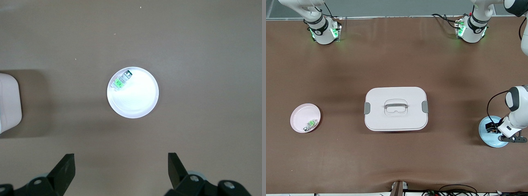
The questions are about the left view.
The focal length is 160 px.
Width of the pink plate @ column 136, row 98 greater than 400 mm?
No.
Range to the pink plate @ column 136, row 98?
0.580 m.
